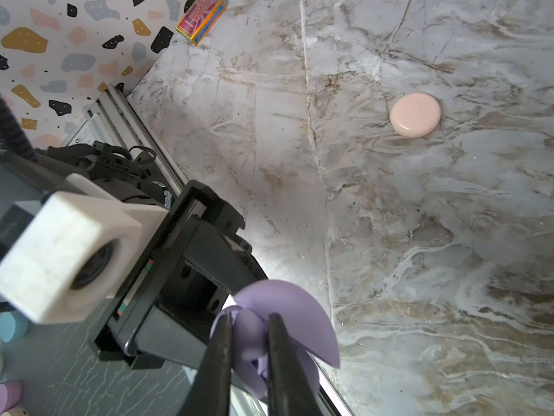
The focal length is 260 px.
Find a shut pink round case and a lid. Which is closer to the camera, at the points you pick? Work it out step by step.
Shut pink round case: at (415, 114), depth ≈ 29.6 cm
Lid: at (299, 312), depth ≈ 10.2 cm
Compare the depths: 10.2 < 29.6
Closer to the camera: lid
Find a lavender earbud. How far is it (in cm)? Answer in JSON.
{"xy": [248, 330], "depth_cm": 9.0}
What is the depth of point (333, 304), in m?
0.297
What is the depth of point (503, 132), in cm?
27.5
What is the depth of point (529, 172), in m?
0.258
